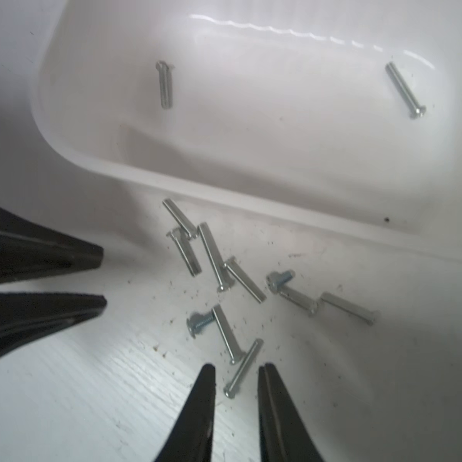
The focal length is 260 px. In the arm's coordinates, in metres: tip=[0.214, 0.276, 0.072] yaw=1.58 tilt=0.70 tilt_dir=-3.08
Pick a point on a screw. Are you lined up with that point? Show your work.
Screw: at (197, 320)
Spot straight below the gripper: (239, 344)
Offset right in the image ~ -0.027 m
Offset up in the image ~ 0.013 m
Image right, in the arm's axes = (cos(yaw), sin(yaw)) = (cos(1.58), sin(1.58)) = (-0.009, 1.000)
Image up, in the arm's axes = (-sin(yaw), cos(yaw)) = (-1.000, -0.009)
Move = offset right * image right + offset up * image up = -0.027 * (-0.009, 1.000) + 0.013 * (-1.000, -0.009) = (-0.013, -0.027) m
New position = tip + move = (0.214, 0.276) + (-0.013, -0.027) = (0.201, 0.249) m
Length of the move = sqrt((-0.013)**2 + (-0.027)**2) = 0.030 m
Lined up (within 0.02 m)? 0.030 >= 0.02, so no
